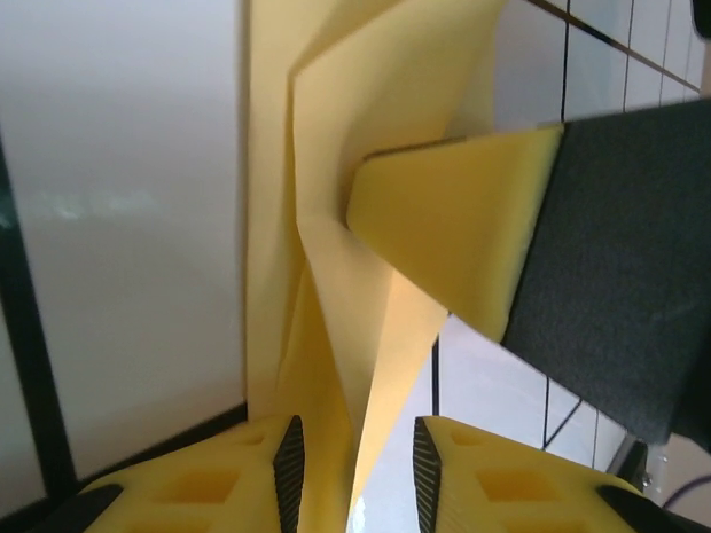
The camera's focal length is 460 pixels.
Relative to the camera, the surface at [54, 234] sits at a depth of 2.4 inches.
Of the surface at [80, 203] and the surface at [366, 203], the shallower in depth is the surface at [80, 203].
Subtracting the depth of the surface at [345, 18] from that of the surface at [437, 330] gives 1.6 inches.
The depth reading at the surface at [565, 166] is 2.6 inches.
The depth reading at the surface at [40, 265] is 2.4 inches.
